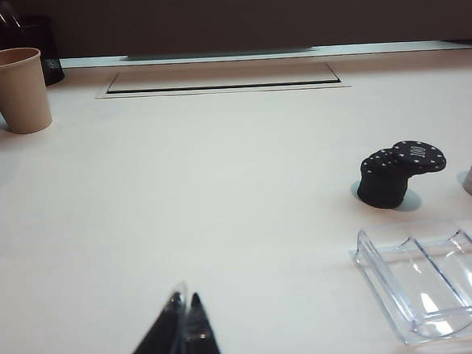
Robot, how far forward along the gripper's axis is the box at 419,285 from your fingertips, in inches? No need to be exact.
5 in more.
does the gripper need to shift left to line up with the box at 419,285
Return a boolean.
false
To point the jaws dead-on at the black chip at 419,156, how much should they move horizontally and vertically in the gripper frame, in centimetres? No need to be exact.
It's 17 cm right and 6 cm down.
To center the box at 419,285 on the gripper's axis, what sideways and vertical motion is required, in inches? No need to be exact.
Move the gripper 6 in right and 5 in down.
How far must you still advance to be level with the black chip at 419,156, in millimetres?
200 mm ahead.
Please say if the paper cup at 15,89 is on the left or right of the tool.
left
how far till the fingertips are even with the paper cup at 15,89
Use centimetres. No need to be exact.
Something like 36 cm.
